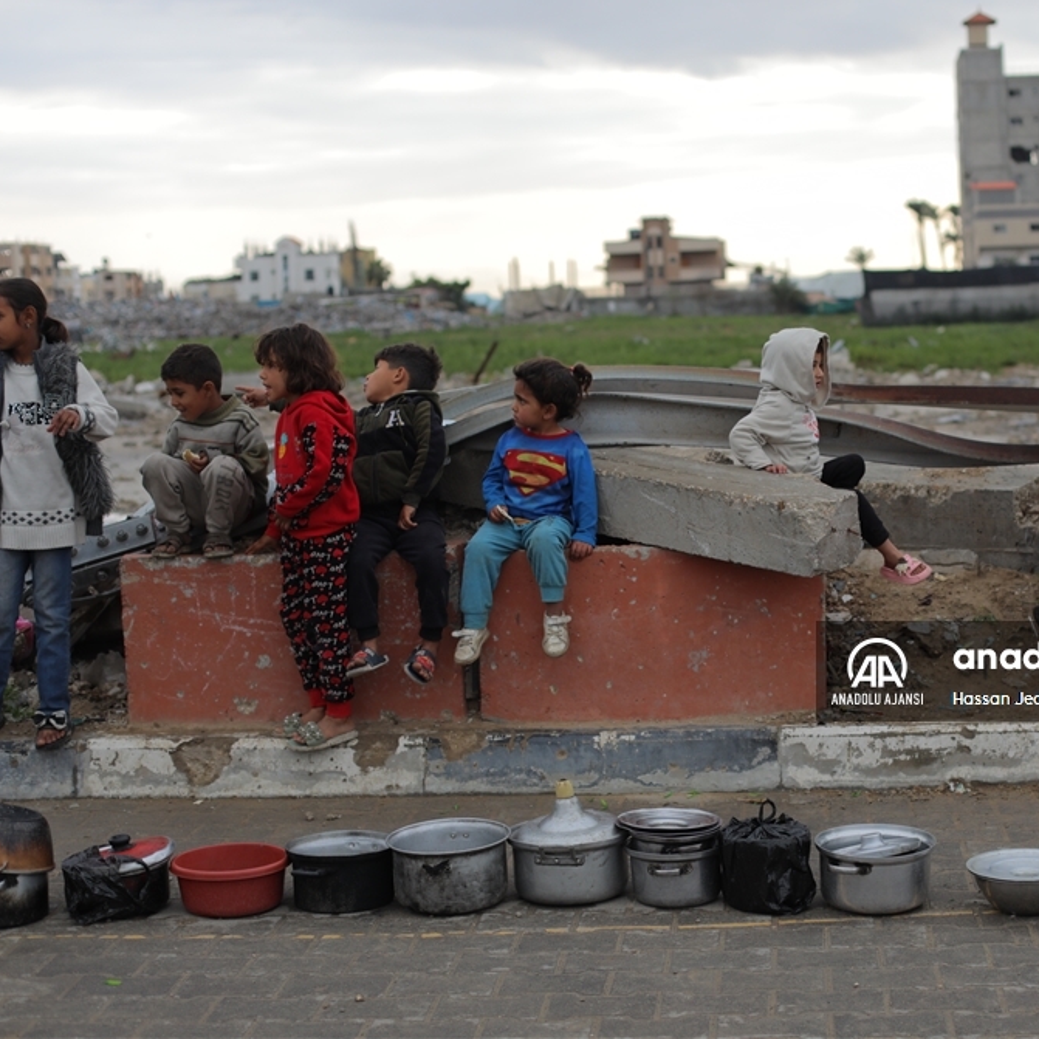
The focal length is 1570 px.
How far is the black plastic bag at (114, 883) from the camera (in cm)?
471.1
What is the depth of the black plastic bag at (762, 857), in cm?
458.2
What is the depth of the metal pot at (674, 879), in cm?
466.8
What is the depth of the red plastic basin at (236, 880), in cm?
473.8
